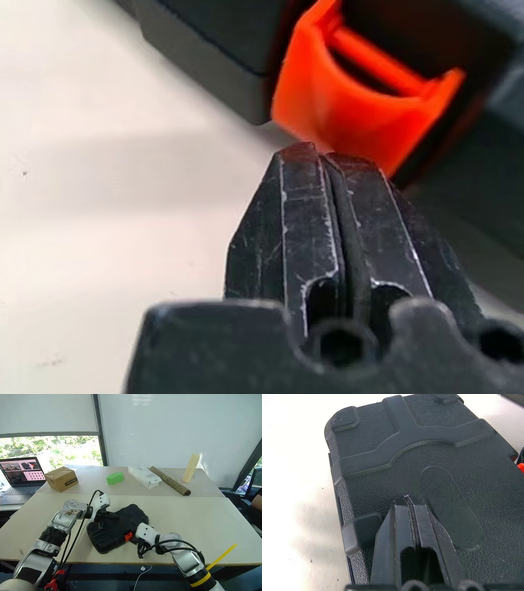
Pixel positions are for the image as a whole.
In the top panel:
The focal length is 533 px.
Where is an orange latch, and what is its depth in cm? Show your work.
Pixel: (376, 90)
Opposite edges: (289, 45), (426, 135)
Span in the image = √((426 - 289)² + (135 - 45)²) = 164 px
True span ≈ 2.7 cm
Distance from the camera = focal length × true span / span in the image = 533 × 2.7 / 164 = 8.8 cm
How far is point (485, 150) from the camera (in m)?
0.085
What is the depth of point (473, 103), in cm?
8.2
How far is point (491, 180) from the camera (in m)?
0.089
